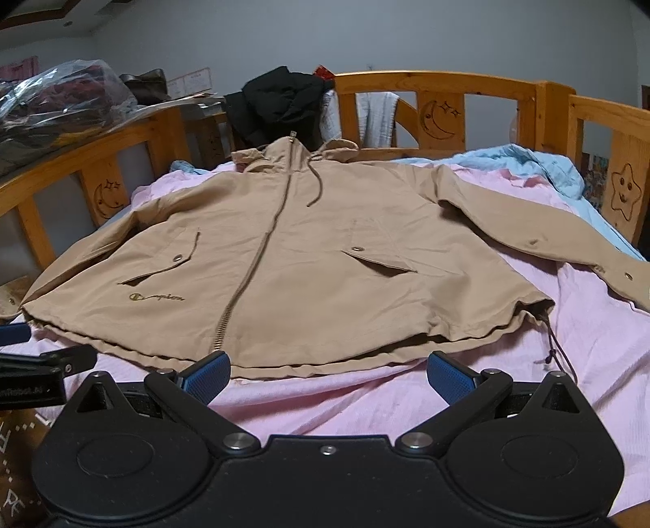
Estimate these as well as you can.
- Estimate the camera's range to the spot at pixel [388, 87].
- 0.607 meters
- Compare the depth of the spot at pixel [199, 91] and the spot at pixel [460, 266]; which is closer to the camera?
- the spot at pixel [460, 266]
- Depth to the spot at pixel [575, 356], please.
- 0.179 meters
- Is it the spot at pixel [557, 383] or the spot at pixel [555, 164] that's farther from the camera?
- the spot at pixel [555, 164]
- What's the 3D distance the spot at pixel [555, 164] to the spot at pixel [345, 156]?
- 0.488 meters
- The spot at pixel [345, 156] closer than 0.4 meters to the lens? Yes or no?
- no
